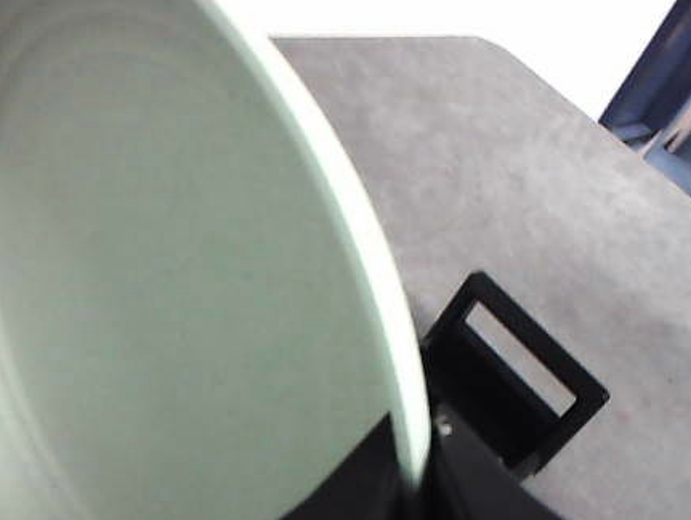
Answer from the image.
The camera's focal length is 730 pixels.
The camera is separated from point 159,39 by 16 centimetres.
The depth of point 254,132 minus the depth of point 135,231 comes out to -4 centimetres.
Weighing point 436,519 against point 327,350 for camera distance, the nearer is point 436,519.
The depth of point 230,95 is 15 centimetres.
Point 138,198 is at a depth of 18 centimetres.
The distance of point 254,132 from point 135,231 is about 5 centimetres.
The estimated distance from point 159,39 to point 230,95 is 2 centimetres.
